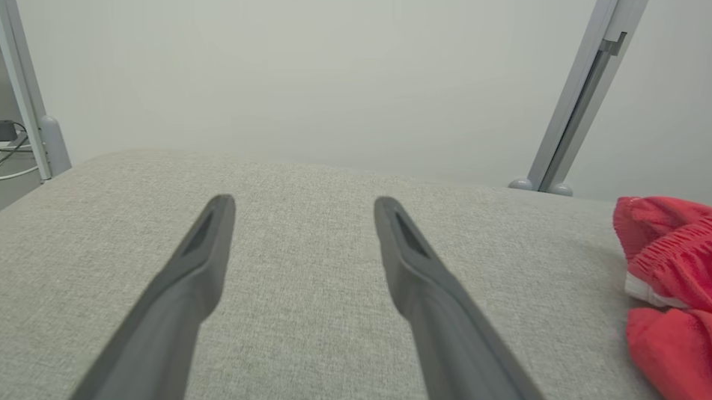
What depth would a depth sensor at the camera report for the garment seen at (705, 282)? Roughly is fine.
roughly 21 centimeters

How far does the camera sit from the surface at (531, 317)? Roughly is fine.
roughly 24 centimeters

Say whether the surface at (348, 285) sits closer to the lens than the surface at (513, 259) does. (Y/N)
Y

